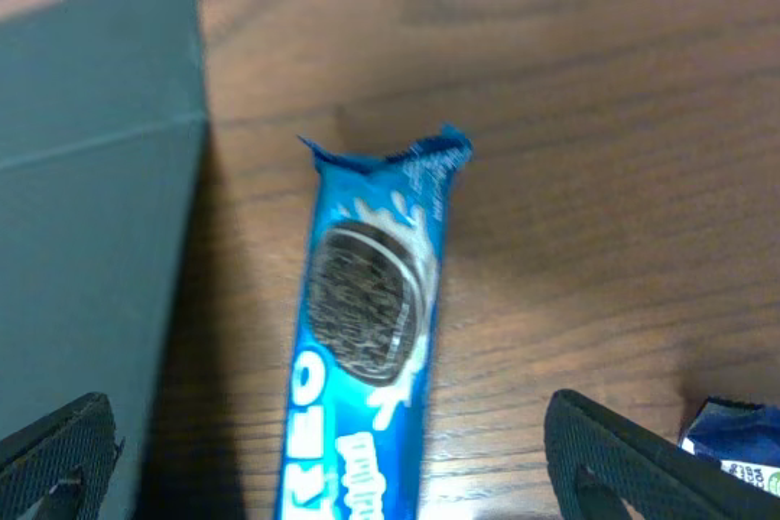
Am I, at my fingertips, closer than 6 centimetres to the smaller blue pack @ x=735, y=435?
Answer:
no
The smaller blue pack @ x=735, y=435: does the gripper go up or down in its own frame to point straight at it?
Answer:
down
